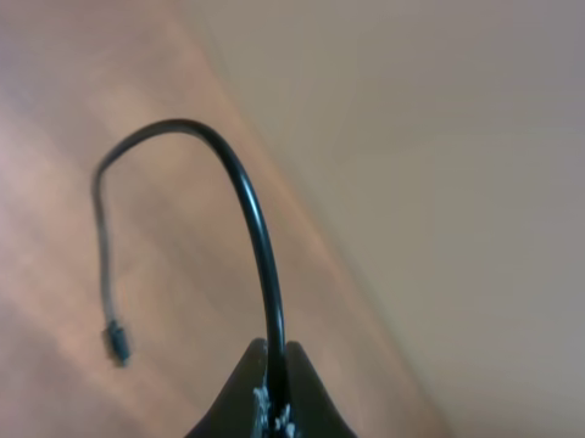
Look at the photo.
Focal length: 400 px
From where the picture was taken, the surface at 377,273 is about 0.67 m away.
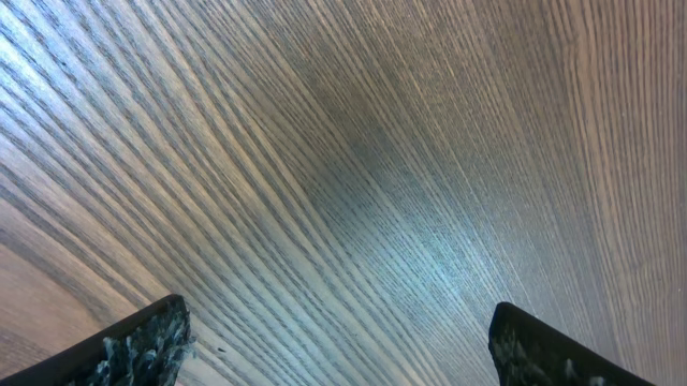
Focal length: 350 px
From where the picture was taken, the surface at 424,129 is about 0.15 m away.
